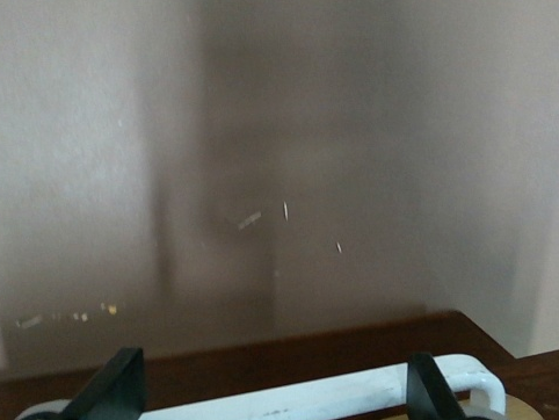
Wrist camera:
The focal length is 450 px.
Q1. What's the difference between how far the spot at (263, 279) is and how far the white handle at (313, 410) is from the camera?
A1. 14.0 cm.

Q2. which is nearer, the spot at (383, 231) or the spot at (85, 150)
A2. The spot at (85, 150).

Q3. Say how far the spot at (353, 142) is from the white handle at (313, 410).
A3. 17.5 cm.

